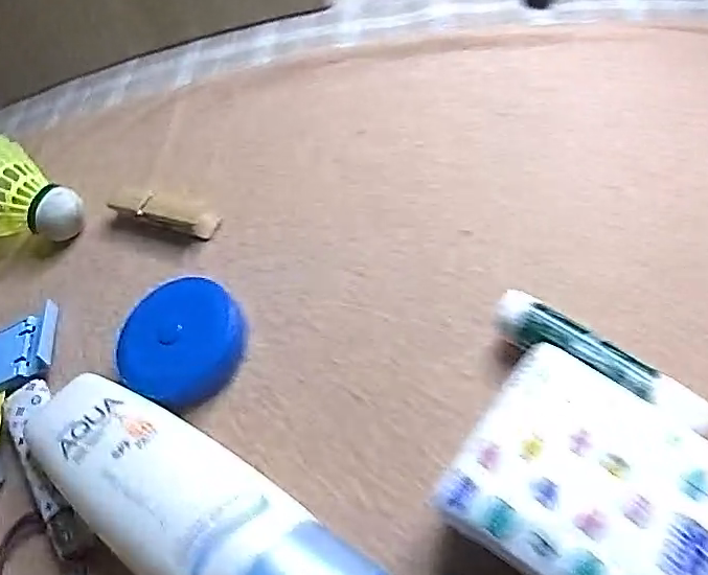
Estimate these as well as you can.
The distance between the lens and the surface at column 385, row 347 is 21 cm.
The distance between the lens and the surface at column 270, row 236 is 26 cm.
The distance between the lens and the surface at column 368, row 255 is 24 cm.
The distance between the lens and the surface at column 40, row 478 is 21 cm.
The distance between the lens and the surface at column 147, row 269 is 27 cm.
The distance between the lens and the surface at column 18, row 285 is 29 cm.
